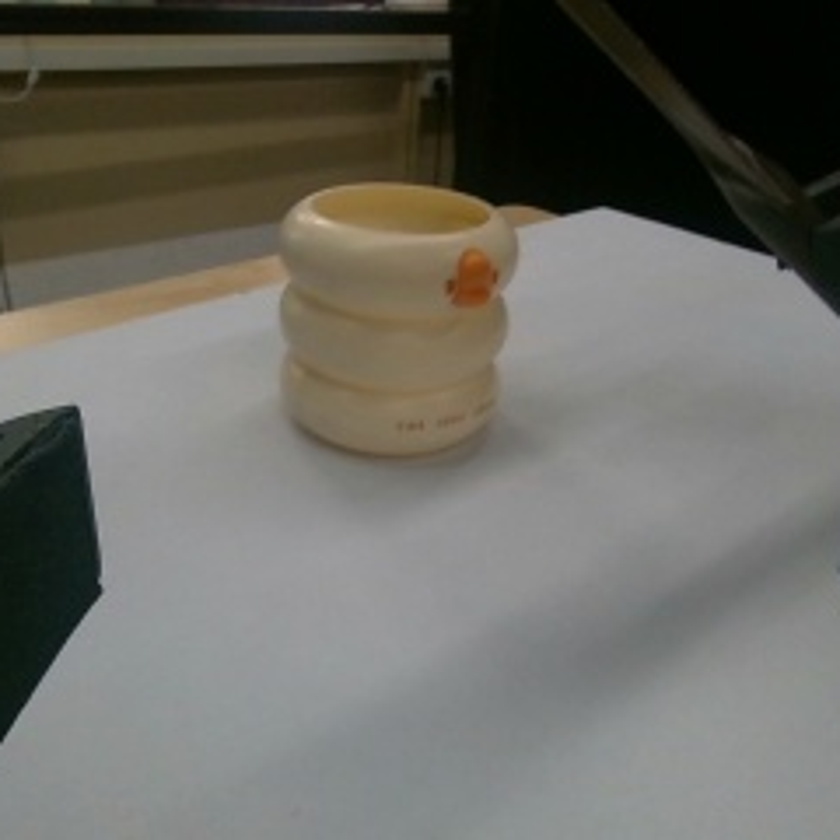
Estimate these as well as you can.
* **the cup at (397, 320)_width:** 10 cm
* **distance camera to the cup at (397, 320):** 30 cm
